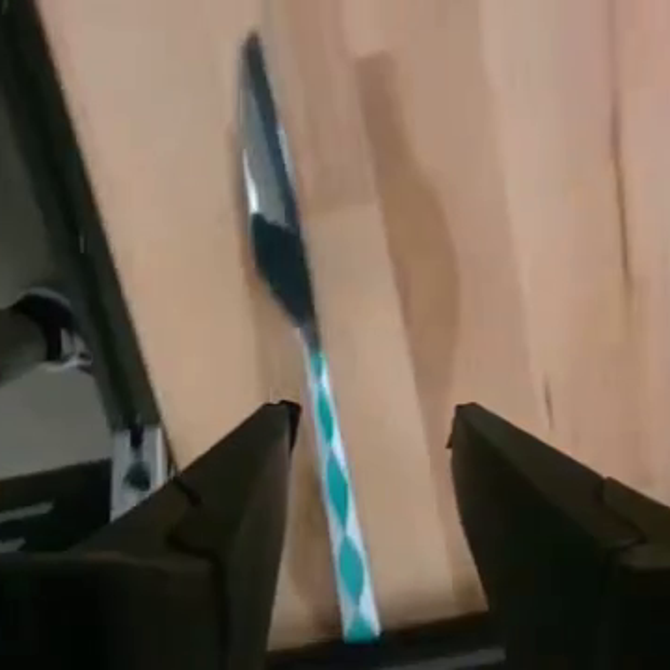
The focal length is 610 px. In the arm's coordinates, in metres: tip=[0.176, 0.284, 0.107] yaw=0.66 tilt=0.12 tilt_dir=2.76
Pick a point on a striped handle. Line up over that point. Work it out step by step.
Striped handle: pixel (356, 594)
Spot straight below the gripper: (376, 305)
Offset right in the image: about -0.005 m
Offset up in the image: about -0.123 m
Image right, in the arm's axes = (cos(yaw), sin(yaw)) = (cos(0.66), sin(0.66)) = (0.790, 0.613)
Image up, in the arm's axes = (-sin(yaw), cos(yaw)) = (-0.613, 0.790)
Move = offset right * image right + offset up * image up = -0.005 * (0.790, 0.613) + (-0.123) * (-0.613, 0.790) = (0.071, -0.100) m
New position = tip + move = (0.176, 0.284) + (0.071, -0.100) = (0.247, 0.184) m
Distance to move = sqrt(0.071^2 + (-0.100)^2) = 0.123 m
Lined up before moving (within 0.02 m)? 0.123 >= 0.02, so no
